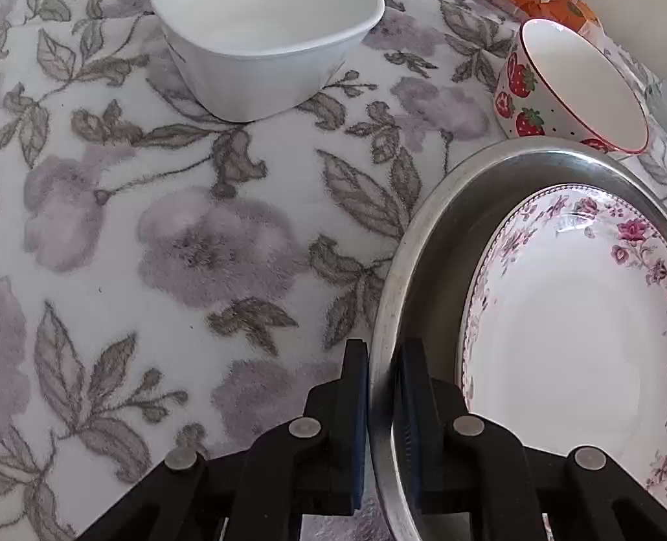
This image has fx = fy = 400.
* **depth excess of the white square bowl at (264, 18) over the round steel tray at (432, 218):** 3.4 in
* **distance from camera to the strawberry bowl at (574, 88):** 9.3 in
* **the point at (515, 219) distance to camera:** 5.7 in
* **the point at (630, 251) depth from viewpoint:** 6.8 in
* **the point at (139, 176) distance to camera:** 6.8 in
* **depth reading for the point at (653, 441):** 5.9 in
